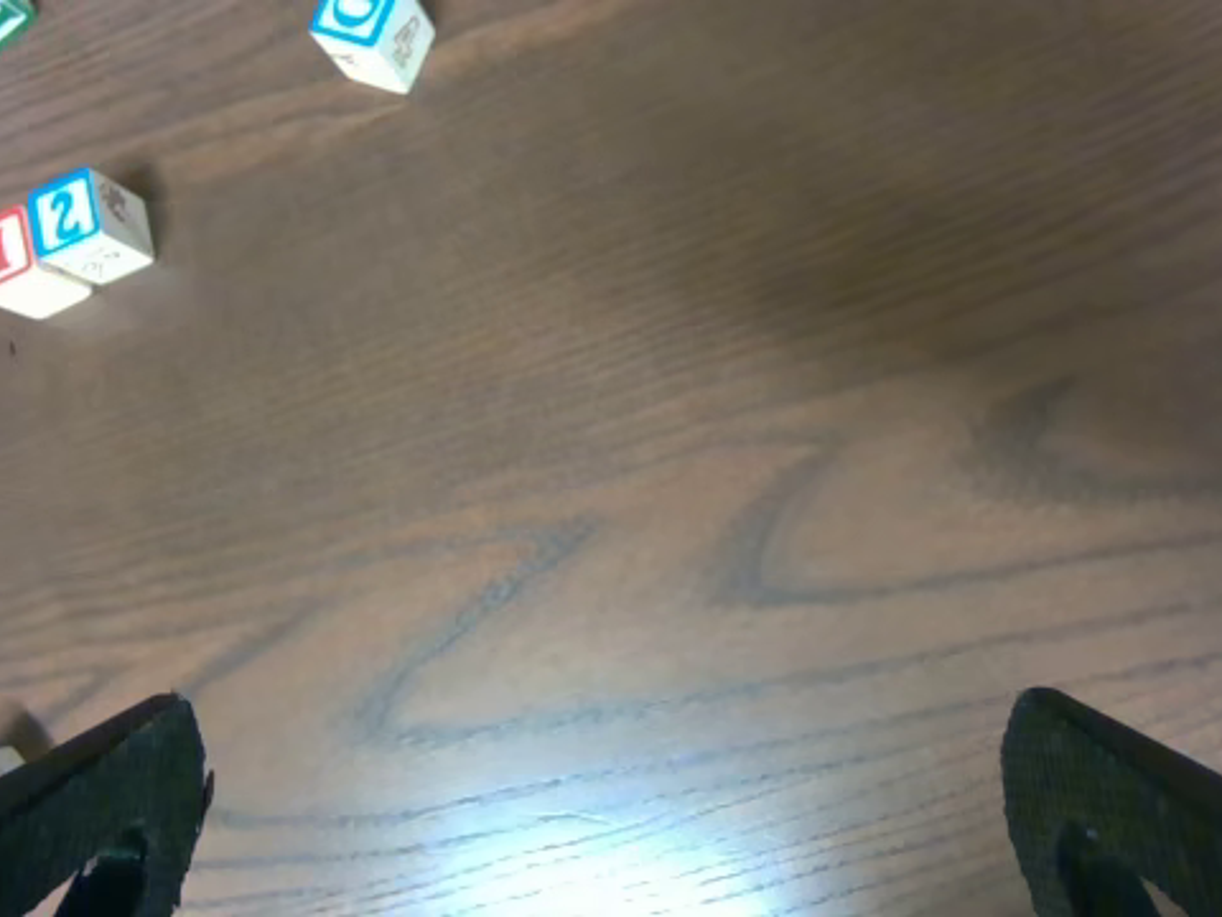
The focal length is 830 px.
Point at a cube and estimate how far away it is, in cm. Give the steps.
Pixel: (92, 230)
Edges: (80, 169), (100, 284)
Span in the image = sqrt((100 - 80)**2 + (284 - 169)**2) = 117 px
Physical span ~ 4.5 cm
Depth = focal length * physical span / span in the image = 830 * 4.5 / 117 = 31.9 cm
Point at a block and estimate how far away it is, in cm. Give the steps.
Pixel: (375, 49)
Edges: (324, 47), (428, 47)
Span in the image = 428 - 324 = 104 px
Physical span ~ 3.9 cm
Depth = focal length * physical span / span in the image = 830 * 3.9 / 104 = 31.1 cm
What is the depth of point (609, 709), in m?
0.27
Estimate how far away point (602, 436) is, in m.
0.29
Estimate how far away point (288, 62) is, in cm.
33.8
